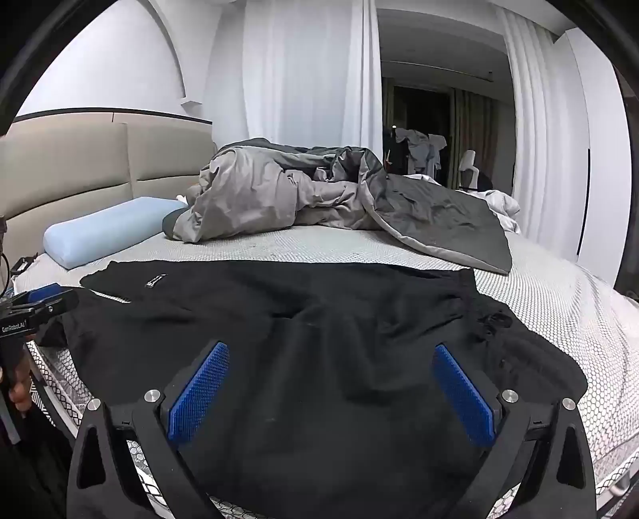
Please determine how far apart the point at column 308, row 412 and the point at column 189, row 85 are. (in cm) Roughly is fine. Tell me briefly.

Best guess: 249 cm.

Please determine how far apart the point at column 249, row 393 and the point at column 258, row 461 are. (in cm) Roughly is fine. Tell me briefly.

Best guess: 6 cm.

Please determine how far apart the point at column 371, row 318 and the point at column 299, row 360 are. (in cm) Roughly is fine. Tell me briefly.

Best guess: 14 cm.

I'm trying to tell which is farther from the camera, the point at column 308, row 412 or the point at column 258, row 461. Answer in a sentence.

The point at column 308, row 412 is further.

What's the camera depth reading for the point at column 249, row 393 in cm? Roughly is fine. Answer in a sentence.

It's roughly 17 cm from the lens.

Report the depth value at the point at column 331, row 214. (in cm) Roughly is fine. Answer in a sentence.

The point at column 331, row 214 sits about 100 cm away.

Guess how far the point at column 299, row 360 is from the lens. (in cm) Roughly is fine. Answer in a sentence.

The point at column 299, row 360 sits about 20 cm away.

